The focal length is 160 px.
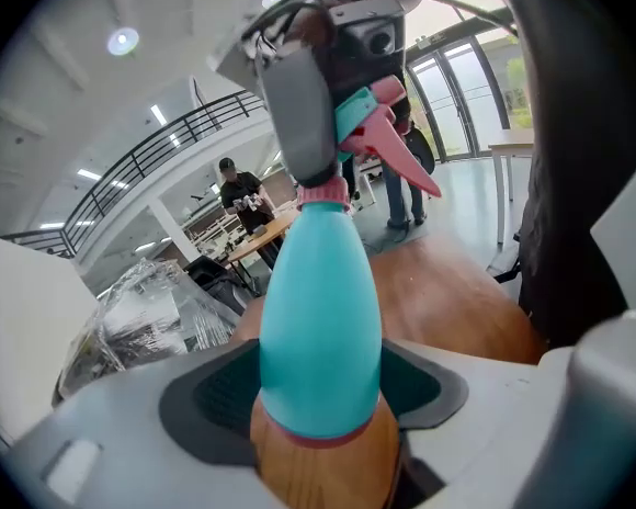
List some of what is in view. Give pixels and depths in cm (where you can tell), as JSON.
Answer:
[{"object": "pink trigger", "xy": [377, 125]}, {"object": "pink collar", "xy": [324, 193], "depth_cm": 7.8}]

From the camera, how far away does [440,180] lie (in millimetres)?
2459

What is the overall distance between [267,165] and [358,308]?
5245 millimetres

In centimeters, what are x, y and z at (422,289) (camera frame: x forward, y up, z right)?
(24.9, -5.8, 17.7)

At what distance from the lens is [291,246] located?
0.08 m

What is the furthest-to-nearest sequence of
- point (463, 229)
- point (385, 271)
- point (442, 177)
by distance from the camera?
point (442, 177) → point (463, 229) → point (385, 271)

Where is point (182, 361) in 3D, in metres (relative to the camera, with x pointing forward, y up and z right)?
(0.044, -0.039, -0.050)

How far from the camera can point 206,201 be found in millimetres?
3610

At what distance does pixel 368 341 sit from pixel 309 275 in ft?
0.13

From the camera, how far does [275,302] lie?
0.240ft

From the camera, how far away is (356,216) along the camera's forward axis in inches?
114.13

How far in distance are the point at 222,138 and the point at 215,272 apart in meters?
2.97

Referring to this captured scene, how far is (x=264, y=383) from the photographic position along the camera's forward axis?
0.07m

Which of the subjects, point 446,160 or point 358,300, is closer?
point 358,300

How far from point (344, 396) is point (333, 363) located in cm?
1.9

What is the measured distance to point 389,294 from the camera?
0.28m

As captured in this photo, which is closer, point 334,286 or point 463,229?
point 334,286

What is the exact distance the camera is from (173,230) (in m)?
2.58
